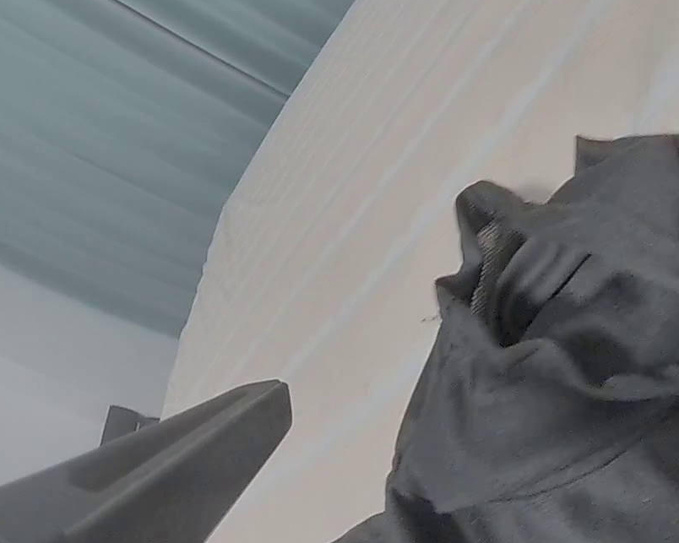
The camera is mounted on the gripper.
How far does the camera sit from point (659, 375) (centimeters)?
Seen from the camera, point (659, 375) lies at a depth of 8.5 cm.

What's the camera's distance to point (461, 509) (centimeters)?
Along the camera's viewing axis, point (461, 509) is 14.4 cm out.

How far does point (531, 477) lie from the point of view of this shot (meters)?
From the viewpoint of this photo, point (531, 477) is 0.113 m away.

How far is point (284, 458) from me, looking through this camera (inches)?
The z-distance from the camera to point (284, 458) is 12.6 in.

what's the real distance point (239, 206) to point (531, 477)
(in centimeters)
From point (239, 206) to point (531, 477) it is 106.3 cm.

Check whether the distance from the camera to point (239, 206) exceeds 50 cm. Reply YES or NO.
YES.

